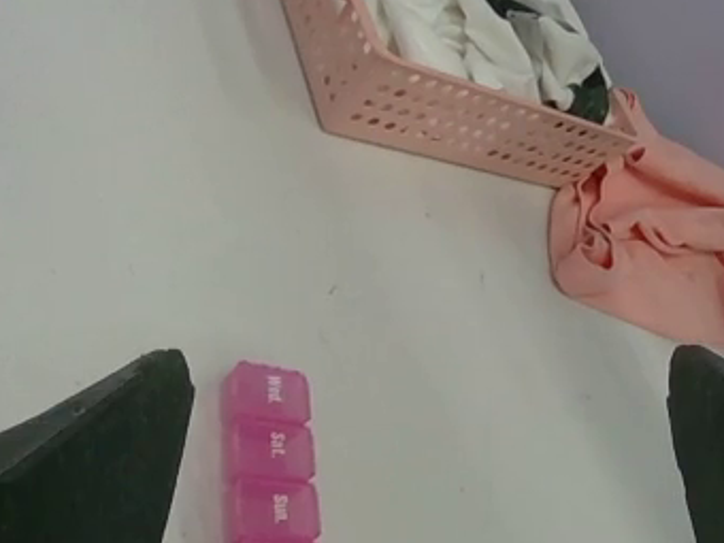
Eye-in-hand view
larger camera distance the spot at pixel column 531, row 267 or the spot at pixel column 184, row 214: The spot at pixel column 531, row 267.
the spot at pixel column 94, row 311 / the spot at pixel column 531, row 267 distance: 0.346 m.
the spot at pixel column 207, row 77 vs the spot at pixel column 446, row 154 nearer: The spot at pixel column 207, row 77.
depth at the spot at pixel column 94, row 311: 0.400 m.
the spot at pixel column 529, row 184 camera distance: 0.701 m.
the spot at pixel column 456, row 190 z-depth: 0.631 m.
